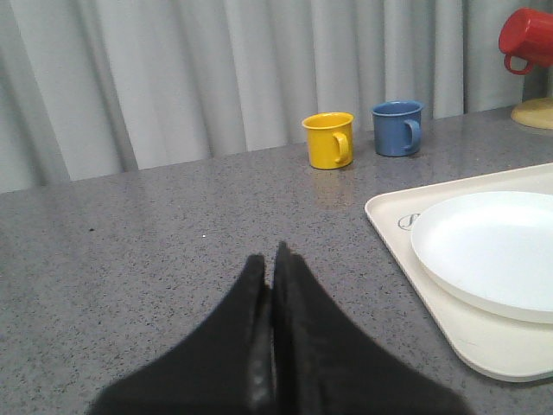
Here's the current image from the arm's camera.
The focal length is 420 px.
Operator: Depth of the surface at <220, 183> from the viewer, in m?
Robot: Approx. 0.650 metres
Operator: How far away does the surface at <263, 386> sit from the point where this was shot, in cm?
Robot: Approx. 7.4 centimetres
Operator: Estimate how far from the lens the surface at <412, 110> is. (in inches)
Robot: Approx. 25.6 inches
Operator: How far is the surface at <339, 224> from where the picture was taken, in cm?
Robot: Approx. 48.5 centimetres
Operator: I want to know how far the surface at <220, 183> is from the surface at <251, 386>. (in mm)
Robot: Approx. 595 millimetres
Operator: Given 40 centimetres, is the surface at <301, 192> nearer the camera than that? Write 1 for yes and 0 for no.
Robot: 0
